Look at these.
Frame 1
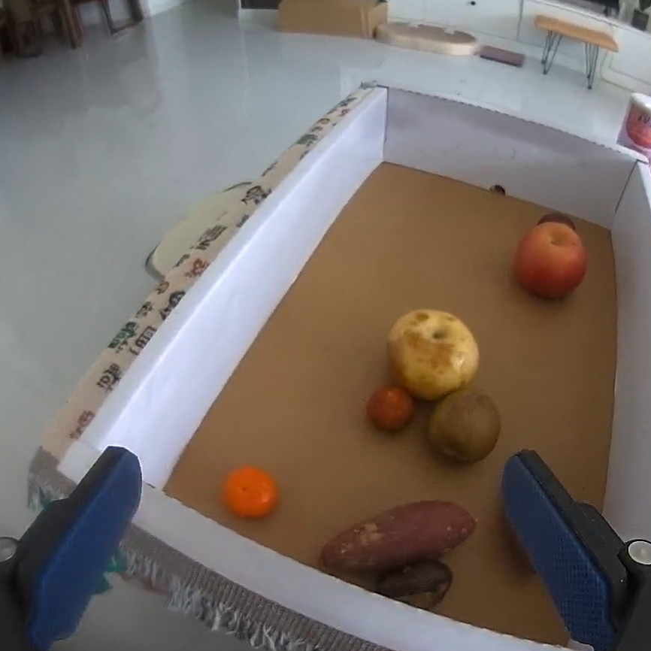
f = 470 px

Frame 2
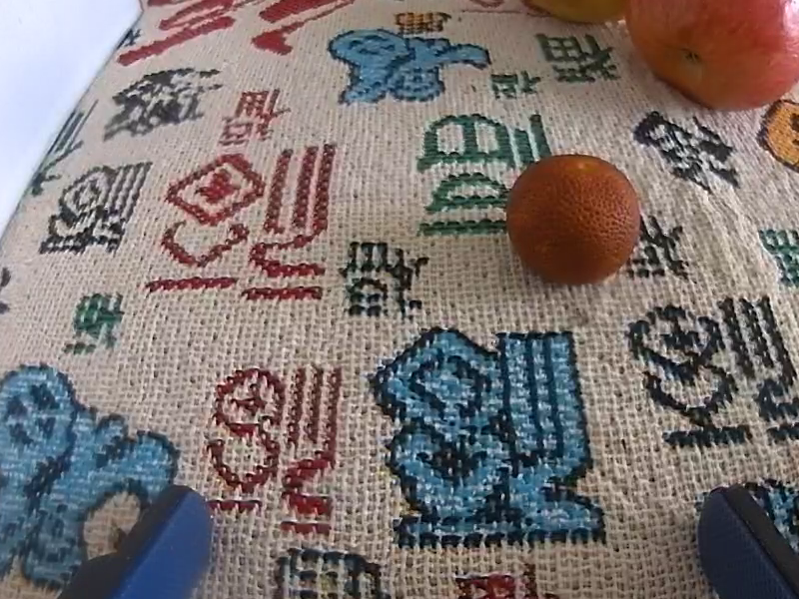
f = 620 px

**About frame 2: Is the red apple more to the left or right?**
right

